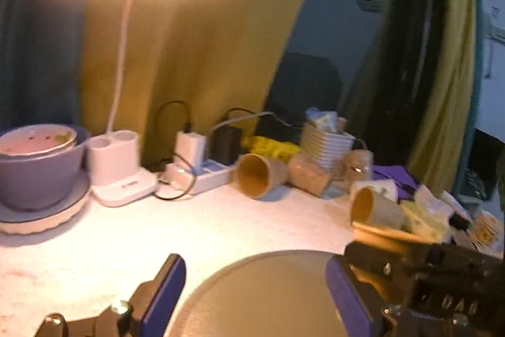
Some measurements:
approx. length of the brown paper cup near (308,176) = 86 mm.
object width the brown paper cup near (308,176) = 60 mm.
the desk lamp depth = 332 mm.
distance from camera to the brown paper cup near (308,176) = 463 mm.
